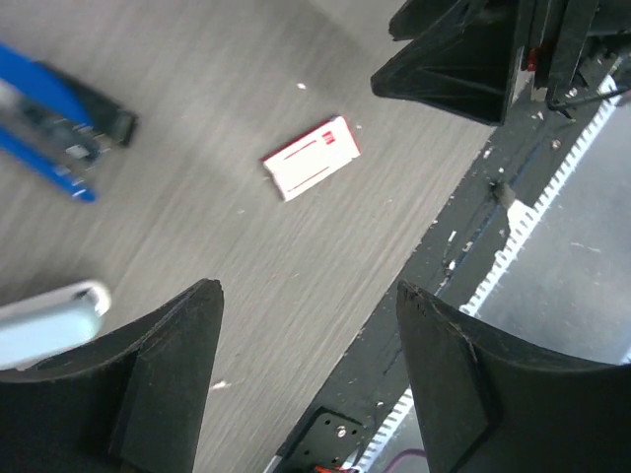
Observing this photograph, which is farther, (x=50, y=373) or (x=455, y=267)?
(x=455, y=267)

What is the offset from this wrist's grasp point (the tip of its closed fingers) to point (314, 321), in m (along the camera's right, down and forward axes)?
(0.001, 0.063, 0.232)

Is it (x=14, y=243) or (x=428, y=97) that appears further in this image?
(x=14, y=243)

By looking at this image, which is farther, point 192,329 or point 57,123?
point 57,123

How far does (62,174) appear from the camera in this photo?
0.243m

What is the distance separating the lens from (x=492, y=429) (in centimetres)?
7.1

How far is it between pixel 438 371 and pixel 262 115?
26.0 centimetres

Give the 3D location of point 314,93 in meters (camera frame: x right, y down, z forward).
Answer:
(-0.002, -0.121, 0.320)

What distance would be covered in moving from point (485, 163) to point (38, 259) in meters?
0.412

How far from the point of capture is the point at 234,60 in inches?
11.51

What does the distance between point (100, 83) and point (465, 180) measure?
1.109ft

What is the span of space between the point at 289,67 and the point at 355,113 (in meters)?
0.069

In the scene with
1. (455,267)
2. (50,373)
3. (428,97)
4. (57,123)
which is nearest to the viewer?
(50,373)

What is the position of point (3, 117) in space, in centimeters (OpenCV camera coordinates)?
(-20.6, -8.0, 25.2)

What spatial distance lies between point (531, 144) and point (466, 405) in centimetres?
41.7

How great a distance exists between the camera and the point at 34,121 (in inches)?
9.48

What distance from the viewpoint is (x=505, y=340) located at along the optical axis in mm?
86

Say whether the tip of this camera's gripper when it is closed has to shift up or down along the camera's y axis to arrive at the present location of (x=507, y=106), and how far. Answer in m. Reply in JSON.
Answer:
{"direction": "up", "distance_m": 0.086}

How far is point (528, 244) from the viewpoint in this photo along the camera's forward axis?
458 mm

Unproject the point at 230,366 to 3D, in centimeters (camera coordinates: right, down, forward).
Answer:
(-8.1, 11.9, 36.1)

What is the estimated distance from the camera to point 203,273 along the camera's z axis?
329 mm

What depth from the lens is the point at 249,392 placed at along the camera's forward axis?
377mm

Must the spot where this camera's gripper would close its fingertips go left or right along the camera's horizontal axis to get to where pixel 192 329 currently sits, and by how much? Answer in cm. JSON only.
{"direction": "left", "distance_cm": 3.2}

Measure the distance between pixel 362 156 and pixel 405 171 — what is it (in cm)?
5.0

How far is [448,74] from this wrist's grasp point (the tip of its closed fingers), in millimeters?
138

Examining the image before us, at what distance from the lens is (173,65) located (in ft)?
0.915

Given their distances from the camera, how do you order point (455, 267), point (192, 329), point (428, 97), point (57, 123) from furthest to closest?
1. point (455, 267)
2. point (57, 123)
3. point (428, 97)
4. point (192, 329)
